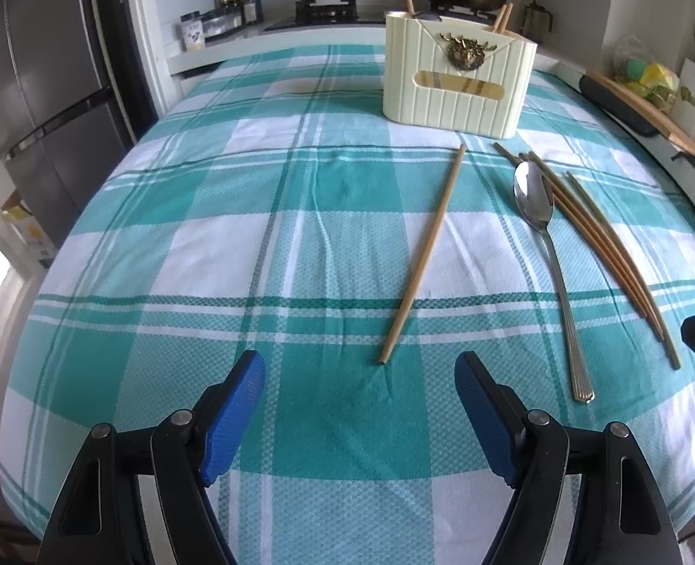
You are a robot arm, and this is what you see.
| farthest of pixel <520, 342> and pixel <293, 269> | Pixel <293, 269>. |
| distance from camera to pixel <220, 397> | 8.4 centimetres. |
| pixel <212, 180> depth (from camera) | 25.5 centimetres. |
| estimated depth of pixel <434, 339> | 16.0 centimetres. |
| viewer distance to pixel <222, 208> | 23.0 centimetres. |
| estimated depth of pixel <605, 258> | 18.6 centimetres. |
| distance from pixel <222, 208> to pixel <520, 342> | 23.5 centimetres. |
